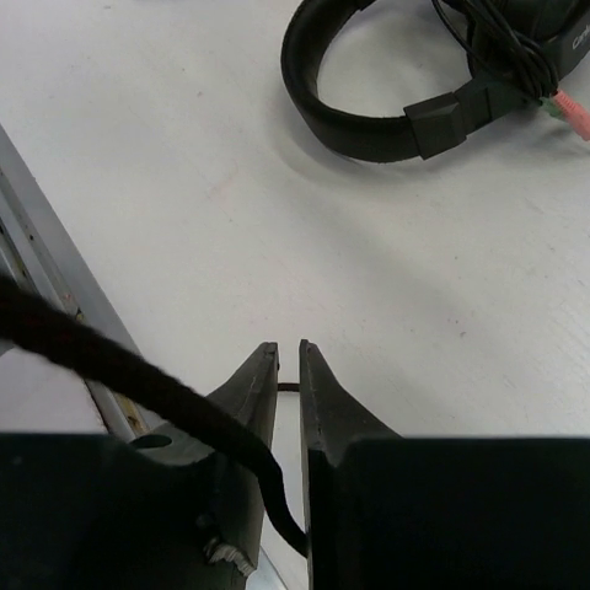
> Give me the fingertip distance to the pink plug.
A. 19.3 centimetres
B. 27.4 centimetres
A
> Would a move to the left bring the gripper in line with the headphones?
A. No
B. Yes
A
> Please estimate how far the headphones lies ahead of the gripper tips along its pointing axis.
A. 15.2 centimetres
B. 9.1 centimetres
A
